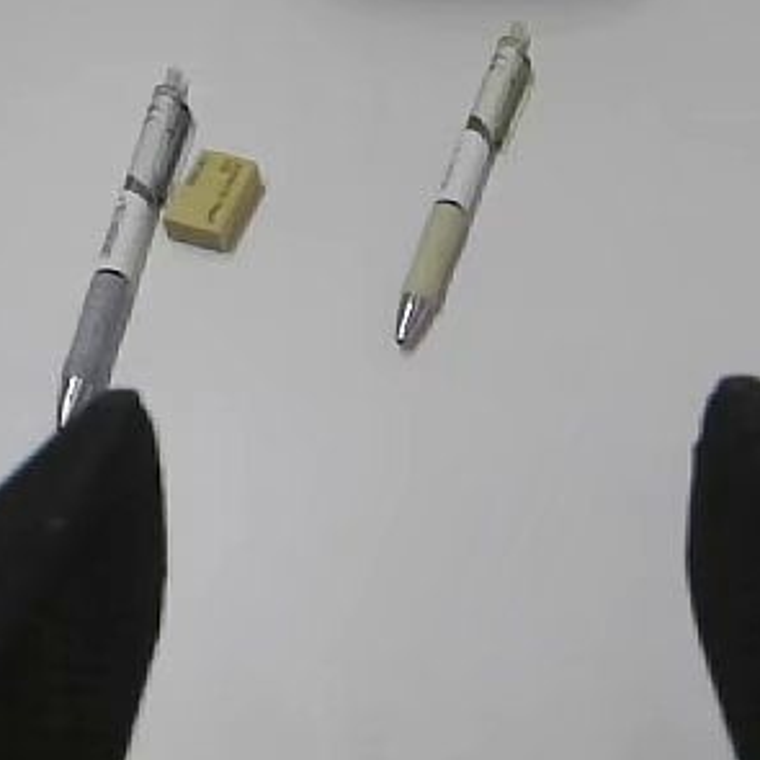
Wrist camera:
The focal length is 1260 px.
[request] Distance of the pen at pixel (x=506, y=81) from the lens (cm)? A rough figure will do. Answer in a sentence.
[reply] The distance from the camera to the pen at pixel (x=506, y=81) is 45 cm.
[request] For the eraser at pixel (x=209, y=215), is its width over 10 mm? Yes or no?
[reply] yes
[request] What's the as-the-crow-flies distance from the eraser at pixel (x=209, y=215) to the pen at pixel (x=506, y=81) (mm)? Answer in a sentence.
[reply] Measured point to point, the eraser at pixel (x=209, y=215) and the pen at pixel (x=506, y=81) are 116 mm apart.
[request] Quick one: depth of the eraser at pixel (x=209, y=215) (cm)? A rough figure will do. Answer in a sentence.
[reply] In this image, the depth of the eraser at pixel (x=209, y=215) is roughly 41 cm.
